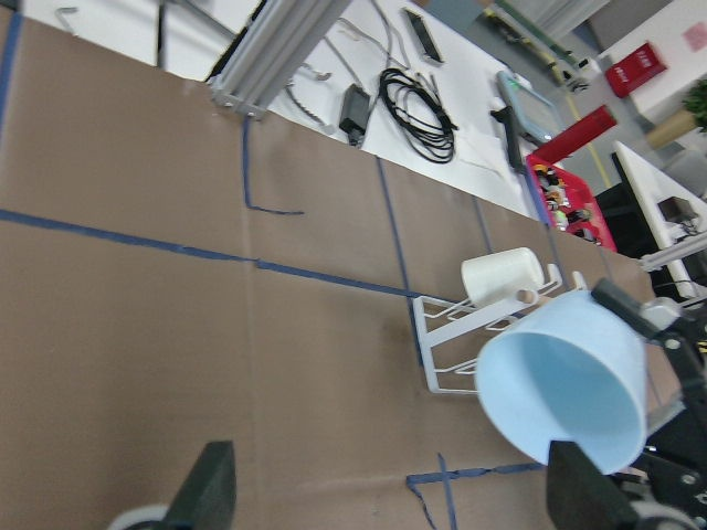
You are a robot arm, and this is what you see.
**Which object has the greater depth, the spot at [123, 353] or the spot at [308, 298]?**
the spot at [308, 298]

**is the spot at [464, 113] closer than 70 centimetres to the camera
Write 1 for yes and 0 for no.**
0

**the depth at the spot at [478, 92]?**
about 107.9 centimetres

**Check which of the spot at [662, 339] and the spot at [430, 417] is farther from the camera.**
the spot at [430, 417]

**I'm wondering how far the spot at [123, 353] is from the spot at [464, 113].**
about 81.5 centimetres

**Say the depth of the spot at [59, 416].**
about 38.7 centimetres

**How much is the distance from the spot at [59, 416] to the spot at [308, 298]?**
about 25.5 centimetres

